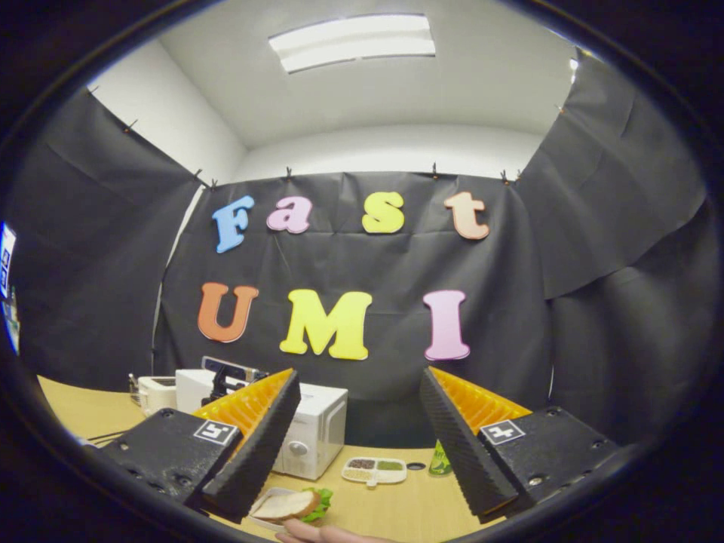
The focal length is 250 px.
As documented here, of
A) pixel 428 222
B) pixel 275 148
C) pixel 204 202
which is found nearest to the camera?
pixel 428 222

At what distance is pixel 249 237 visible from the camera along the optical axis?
1.102 m

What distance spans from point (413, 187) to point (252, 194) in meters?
0.878

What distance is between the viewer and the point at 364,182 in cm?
117.5

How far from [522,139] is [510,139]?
162mm

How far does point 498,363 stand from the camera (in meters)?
0.735

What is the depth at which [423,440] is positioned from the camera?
0.670 metres

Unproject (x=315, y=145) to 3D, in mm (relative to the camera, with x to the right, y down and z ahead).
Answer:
(-379, -1200, 1750)

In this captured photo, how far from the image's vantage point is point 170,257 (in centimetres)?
109.1

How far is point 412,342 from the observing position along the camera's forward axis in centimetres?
82.7

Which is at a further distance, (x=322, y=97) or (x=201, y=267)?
(x=322, y=97)

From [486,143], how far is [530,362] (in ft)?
5.684

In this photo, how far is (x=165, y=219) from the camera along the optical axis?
1060 millimetres

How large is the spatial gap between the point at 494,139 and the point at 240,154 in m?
2.435

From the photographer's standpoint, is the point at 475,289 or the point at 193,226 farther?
the point at 193,226

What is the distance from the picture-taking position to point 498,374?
716 millimetres

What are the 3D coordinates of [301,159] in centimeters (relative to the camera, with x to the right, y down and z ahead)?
(-45.9, -98.1, 163.5)

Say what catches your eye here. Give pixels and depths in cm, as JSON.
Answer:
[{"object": "microwave", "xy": [314, 428], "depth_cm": 39.0}]
